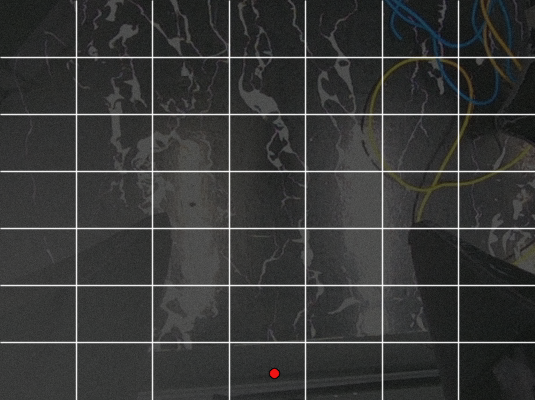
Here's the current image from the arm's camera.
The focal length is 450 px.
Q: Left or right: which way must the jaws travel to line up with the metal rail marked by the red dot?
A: Looks like left.
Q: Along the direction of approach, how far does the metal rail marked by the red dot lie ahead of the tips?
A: I'd say 21 mm.
